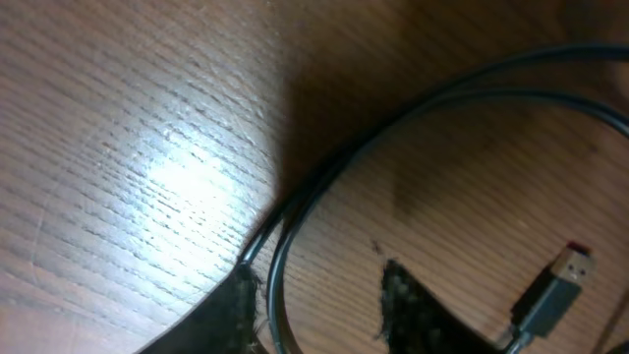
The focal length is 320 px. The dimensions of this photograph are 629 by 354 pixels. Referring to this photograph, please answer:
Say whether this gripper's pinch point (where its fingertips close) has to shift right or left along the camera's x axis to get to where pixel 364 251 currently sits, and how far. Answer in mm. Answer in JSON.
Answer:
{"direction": "right", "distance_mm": 20}

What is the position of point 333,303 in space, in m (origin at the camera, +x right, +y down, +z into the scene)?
(0.009, 0.053, 0.132)

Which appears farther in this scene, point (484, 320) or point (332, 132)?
point (484, 320)

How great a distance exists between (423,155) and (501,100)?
0.031m

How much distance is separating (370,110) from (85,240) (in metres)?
0.112

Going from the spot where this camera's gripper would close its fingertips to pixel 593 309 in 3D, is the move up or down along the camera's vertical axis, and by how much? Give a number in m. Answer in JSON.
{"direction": "down", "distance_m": 0.024}

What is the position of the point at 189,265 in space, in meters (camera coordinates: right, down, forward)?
(-0.047, 0.034, 0.122)

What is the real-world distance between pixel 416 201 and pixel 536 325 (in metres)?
0.087

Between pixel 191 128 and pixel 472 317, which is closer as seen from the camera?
pixel 191 128

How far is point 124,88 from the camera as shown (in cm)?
9.8

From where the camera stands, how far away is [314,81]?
0.100 meters

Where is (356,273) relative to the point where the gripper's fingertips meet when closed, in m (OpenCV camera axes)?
(0.018, 0.004, 0.032)

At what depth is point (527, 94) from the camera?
0.104 metres

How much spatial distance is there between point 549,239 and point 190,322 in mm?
134

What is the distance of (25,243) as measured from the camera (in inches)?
4.57

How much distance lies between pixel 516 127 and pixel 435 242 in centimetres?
5.0

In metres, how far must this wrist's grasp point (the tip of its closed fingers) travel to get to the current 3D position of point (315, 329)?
0.053

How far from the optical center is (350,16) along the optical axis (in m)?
0.093

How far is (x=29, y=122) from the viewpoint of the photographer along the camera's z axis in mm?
100

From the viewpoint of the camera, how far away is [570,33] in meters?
0.098

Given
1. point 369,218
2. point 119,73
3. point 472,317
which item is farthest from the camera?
point 472,317

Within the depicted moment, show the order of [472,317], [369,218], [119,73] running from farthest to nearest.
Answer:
[472,317], [369,218], [119,73]

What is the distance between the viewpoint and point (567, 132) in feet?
0.359

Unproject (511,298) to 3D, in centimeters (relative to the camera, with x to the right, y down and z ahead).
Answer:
(8.6, 5.3, 13.6)

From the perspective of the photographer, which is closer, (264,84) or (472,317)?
(264,84)

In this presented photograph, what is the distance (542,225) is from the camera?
0.403ft
